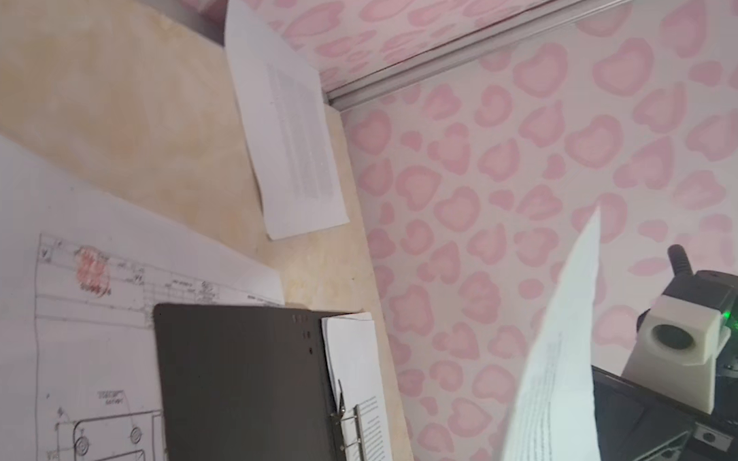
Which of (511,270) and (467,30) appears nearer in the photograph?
(467,30)

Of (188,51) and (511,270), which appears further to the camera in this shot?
(511,270)

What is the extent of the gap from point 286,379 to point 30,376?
0.239 meters

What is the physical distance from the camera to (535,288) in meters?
0.841

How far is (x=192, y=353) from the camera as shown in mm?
262

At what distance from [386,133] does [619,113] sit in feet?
1.117

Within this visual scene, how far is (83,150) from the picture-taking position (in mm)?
216

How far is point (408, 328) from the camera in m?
0.880

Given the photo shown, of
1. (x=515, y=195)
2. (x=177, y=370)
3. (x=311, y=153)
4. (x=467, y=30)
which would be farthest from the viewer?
(x=515, y=195)

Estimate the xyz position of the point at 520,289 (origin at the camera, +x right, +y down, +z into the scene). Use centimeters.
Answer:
(24.6, 10.0, 84.5)

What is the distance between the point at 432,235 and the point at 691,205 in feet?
1.177

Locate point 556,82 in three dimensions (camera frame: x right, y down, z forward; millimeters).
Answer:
(270, -203, 809)

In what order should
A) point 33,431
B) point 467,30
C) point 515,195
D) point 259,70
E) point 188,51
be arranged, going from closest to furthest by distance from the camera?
point 33,431, point 188,51, point 259,70, point 467,30, point 515,195

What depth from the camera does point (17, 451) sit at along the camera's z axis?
142 mm

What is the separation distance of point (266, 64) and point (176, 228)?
0.956ft

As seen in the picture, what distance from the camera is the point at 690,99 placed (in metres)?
0.784

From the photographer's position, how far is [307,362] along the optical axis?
16.83 inches

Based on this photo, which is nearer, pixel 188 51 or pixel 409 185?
pixel 188 51

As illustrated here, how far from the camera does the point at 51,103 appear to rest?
20.4 cm

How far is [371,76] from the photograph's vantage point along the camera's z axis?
0.822 metres

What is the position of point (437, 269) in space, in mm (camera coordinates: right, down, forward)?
(112, 70, 864)

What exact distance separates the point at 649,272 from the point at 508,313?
20.3 cm

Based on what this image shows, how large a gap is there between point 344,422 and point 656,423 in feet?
0.869
